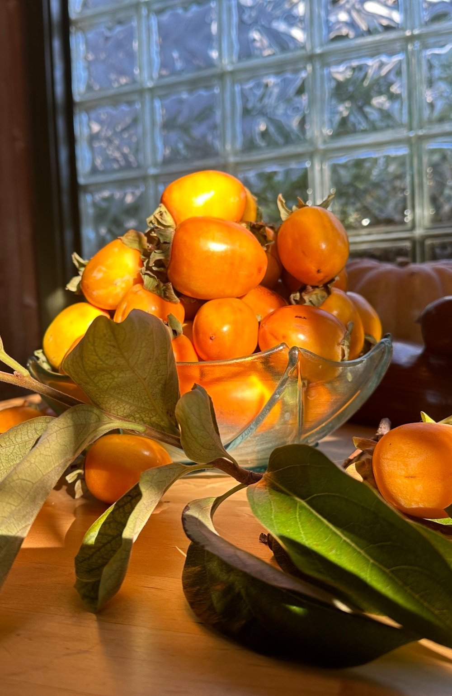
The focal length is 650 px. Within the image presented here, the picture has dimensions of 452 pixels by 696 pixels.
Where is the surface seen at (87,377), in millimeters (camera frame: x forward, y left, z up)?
(314, 67, -14)

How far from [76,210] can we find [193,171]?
48 cm

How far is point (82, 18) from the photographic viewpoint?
7.52ft

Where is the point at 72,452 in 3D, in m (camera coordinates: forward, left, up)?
(0.30, 0.07, -0.05)

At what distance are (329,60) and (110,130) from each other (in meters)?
0.81

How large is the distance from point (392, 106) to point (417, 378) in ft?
4.46

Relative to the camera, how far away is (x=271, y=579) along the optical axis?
0.79ft

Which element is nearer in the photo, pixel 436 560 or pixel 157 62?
pixel 436 560

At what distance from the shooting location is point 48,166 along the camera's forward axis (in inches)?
91.8

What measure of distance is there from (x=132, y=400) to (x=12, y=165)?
2260mm

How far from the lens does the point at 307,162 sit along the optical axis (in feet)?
6.48

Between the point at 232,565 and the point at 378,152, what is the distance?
180cm

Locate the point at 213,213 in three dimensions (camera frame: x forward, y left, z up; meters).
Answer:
(0.52, 0.01, 0.11)

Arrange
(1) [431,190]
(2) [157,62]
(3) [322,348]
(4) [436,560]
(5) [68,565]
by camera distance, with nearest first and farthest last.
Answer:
(4) [436,560], (5) [68,565], (3) [322,348], (1) [431,190], (2) [157,62]

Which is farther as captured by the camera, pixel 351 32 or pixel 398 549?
pixel 351 32

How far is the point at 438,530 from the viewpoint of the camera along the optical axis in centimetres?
38

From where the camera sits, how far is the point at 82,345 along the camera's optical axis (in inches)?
11.7

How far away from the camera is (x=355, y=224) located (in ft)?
6.37

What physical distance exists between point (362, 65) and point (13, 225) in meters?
1.33

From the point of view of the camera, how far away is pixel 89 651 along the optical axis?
0.84ft

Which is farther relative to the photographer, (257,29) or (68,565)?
(257,29)

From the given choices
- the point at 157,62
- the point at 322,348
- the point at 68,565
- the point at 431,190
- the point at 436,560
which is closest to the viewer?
the point at 436,560

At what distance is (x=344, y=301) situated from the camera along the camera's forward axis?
0.54m
